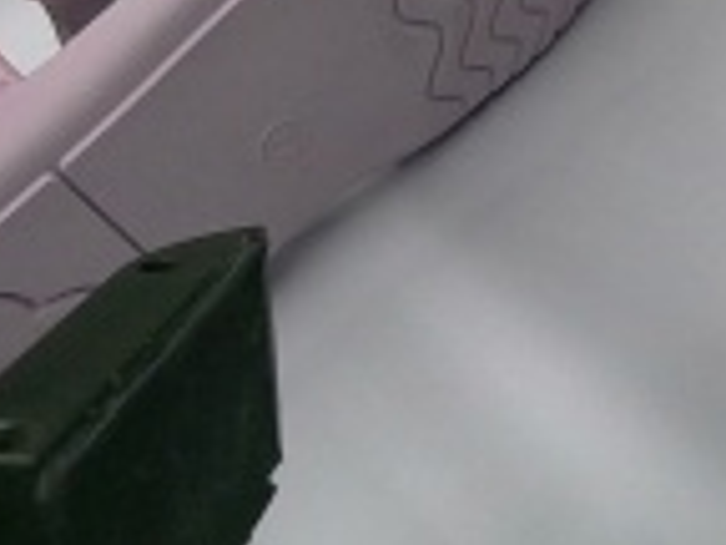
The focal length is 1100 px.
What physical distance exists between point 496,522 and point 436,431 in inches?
0.70

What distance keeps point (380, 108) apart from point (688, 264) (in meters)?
0.05

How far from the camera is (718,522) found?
0.14 metres

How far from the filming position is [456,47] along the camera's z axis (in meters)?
0.18

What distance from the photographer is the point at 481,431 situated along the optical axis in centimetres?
16.3

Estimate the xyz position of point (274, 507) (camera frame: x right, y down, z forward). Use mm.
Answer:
(-12, 34, 167)

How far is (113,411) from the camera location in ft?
0.22

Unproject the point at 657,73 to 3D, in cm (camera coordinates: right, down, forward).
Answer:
(5.4, -3.6, 19.2)

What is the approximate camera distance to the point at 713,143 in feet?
0.59

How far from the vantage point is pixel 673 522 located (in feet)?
0.48

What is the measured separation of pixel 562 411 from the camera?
6.31 inches

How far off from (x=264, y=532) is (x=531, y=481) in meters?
0.04

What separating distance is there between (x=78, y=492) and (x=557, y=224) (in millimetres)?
127

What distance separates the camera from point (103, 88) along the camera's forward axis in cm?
14.3

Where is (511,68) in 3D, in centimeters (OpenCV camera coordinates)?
(2.7, -3.7, 19.3)

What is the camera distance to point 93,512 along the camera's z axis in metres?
0.07
